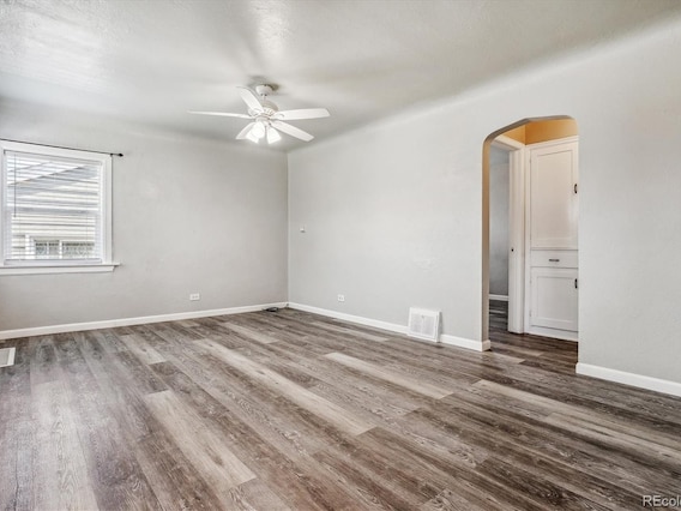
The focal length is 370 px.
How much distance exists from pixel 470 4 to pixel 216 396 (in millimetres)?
3217

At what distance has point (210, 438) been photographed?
6.82ft

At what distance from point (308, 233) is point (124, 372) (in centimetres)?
358

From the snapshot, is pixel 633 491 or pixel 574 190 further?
pixel 574 190

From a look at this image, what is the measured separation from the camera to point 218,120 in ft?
15.7

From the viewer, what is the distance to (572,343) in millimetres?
4238

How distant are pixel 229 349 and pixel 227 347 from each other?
108mm

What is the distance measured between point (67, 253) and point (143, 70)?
2680 millimetres

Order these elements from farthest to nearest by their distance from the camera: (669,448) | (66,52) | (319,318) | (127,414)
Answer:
(319,318), (66,52), (127,414), (669,448)

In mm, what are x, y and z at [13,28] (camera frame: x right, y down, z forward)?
(-2415, -1678, 2710)

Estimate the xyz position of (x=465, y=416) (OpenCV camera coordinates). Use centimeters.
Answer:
(79, 102, 236)

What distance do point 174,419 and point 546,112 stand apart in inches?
153

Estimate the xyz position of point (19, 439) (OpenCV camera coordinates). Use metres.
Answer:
(-1.79, 1.03, 2.05)

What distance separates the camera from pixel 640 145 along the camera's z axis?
2875 millimetres

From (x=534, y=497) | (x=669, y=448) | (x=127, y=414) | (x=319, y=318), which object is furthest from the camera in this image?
(x=319, y=318)

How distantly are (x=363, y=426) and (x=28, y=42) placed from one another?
12.5 ft

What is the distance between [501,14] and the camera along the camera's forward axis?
2.56 metres

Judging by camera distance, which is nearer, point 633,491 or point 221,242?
point 633,491

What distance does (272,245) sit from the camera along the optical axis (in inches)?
253

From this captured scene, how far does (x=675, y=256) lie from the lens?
2724mm

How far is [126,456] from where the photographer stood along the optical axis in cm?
188

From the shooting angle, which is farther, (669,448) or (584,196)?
(584,196)

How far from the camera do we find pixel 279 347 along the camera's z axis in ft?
13.1
